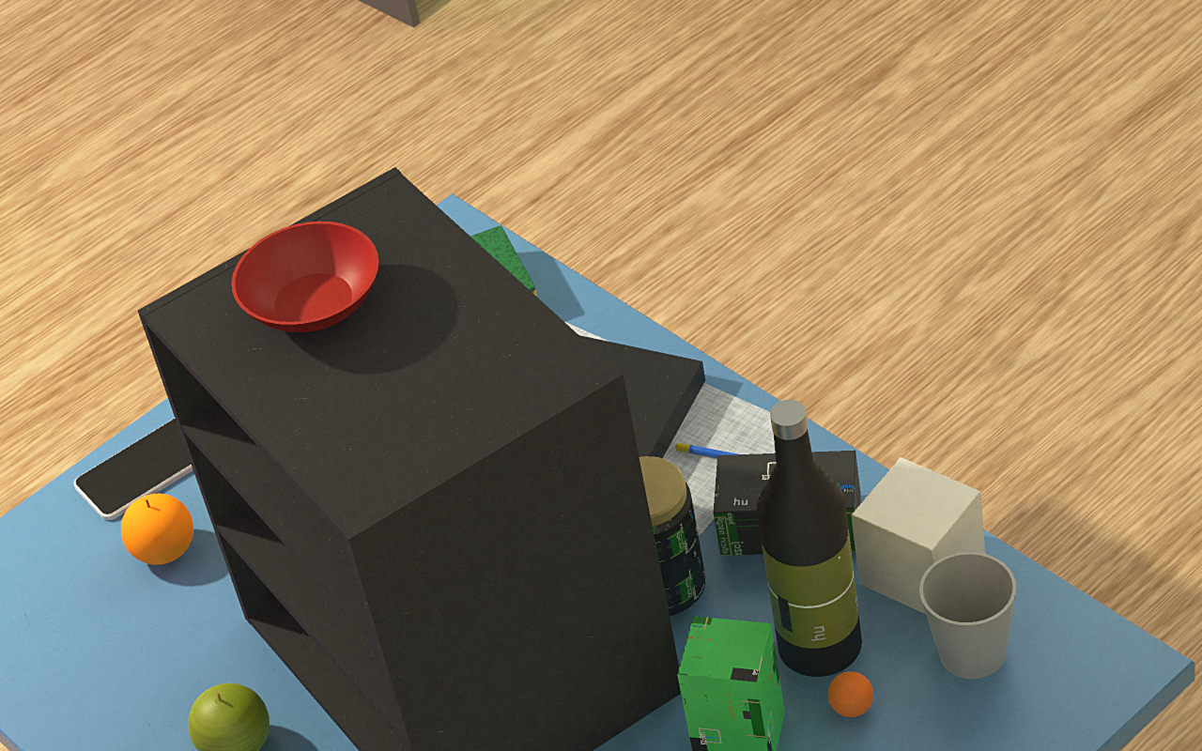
The bowl @ x=305, y=276 has a depth from the camera of 2.47 metres.
The bowl @ x=305, y=276 lies at a distance from the bottle @ x=807, y=554 of about 0.49 metres.
The estimated depth of the bottle @ x=807, y=554 from the camera is 2.50 metres.
From where the picture was taken, pixel x=327, y=617 is about 2.56 metres away.
Relative to the camera, the cup @ x=969, y=611 sits at a depth of 2.62 metres.
Of the phone @ x=135, y=471 and pixel x=359, y=550, the more distant from the viewpoint is the phone @ x=135, y=471.
